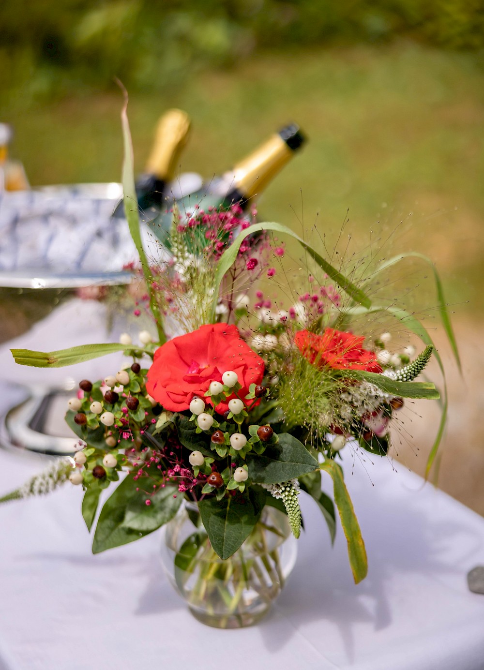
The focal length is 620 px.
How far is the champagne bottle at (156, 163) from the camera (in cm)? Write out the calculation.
Opposite edges: (177, 109), (122, 217)
Actual size: about 18.7 cm
Size in pixels = sqrt((177 - 122)^2 + (217 - 109)^2) = 121 px
Distance from the camera = focal length * actual size / size in pixels = 620 * 18.7 / 121 = 95.8 cm
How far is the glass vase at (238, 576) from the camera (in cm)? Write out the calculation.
Opposite edges: (162, 557), (296, 557)
Actual size: about 11.4 cm
Size in pixels = 296 - 162 = 134 px
Distance from the camera = focal length * actual size / size in pixels = 620 * 11.4 / 134 = 52.7 cm
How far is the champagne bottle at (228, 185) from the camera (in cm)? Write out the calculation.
Opposite edges: (157, 237), (306, 142)
Actual size: about 24.0 cm
Size in pixels = sqrt((306 - 157)^2 + (237 - 142)^2) = 177 px
Distance from the camera = focal length * actual size / size in pixels = 620 * 24.0 / 177 = 84.1 cm
